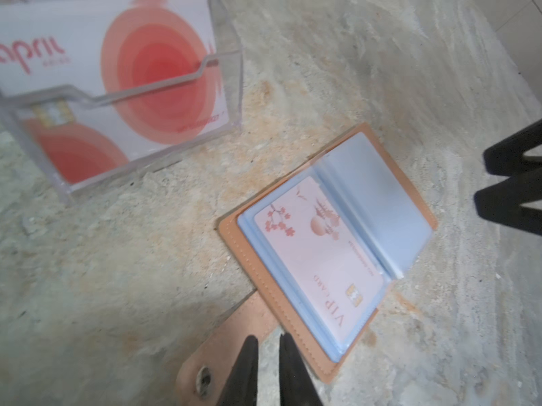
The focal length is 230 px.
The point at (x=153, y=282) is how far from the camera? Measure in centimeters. Looking through the camera, the point at (x=153, y=282) is about 10.3 cm away.
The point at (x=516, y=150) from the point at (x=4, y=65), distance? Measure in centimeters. The actual distance between the point at (x=516, y=150) and the point at (x=4, y=65) is close to 24.8 cm.
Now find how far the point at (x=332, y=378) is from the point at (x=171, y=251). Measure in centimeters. The Euclidean distance from the point at (x=171, y=251) to the point at (x=332, y=378) measures 10.5 cm.
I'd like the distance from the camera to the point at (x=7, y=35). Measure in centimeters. The z-distance from the camera to the point at (x=7, y=35) is 7.7 cm.
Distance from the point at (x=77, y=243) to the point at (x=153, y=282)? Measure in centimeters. distance from the point at (x=153, y=282) to the point at (x=77, y=243) is roughly 3.6 cm
